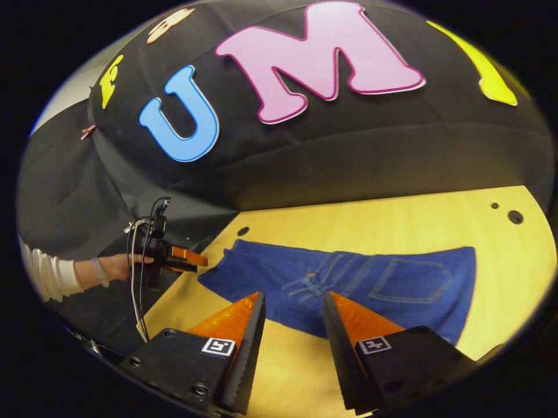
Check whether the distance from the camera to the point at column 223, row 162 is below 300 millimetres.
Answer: nope
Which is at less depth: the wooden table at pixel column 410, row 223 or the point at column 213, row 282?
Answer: the wooden table at pixel column 410, row 223
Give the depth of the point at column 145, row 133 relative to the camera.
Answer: 522 millimetres
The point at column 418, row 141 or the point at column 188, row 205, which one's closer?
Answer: the point at column 418, row 141
